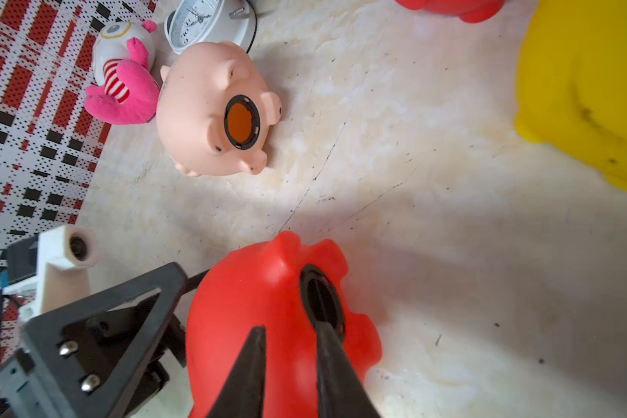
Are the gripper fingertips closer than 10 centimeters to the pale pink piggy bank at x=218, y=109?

Nope.

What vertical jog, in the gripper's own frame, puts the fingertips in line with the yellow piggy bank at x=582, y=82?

8.3 centimeters up.

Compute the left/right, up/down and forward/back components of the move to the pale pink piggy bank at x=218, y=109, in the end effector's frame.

5.9 centimeters left, then 5.8 centimeters up, then 15.6 centimeters forward.

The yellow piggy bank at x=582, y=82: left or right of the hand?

Right.

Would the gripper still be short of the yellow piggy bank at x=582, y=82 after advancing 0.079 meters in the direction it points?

Nope.

